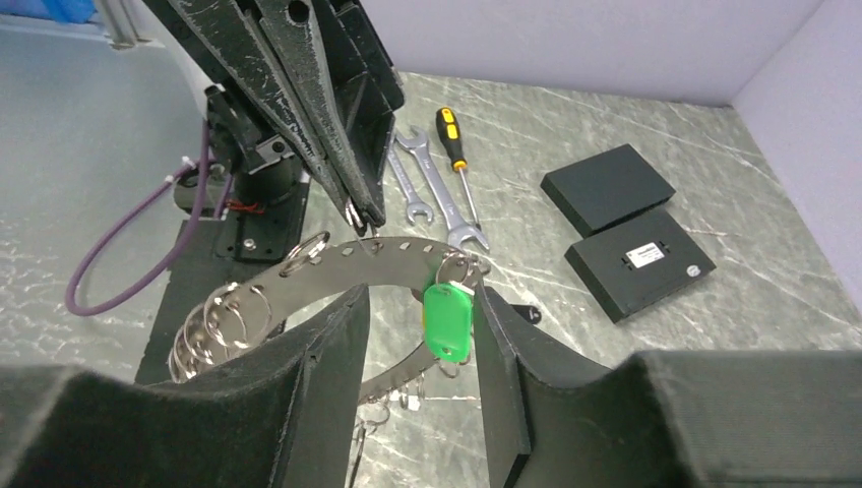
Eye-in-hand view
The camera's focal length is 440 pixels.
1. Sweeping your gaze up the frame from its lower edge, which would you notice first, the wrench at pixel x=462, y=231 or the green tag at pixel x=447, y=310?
the green tag
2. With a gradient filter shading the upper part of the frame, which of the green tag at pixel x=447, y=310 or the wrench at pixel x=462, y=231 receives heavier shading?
the wrench
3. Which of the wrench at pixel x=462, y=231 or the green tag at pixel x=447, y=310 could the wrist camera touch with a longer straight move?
the wrench
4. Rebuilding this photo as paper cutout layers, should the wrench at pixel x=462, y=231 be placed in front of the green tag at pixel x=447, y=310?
no
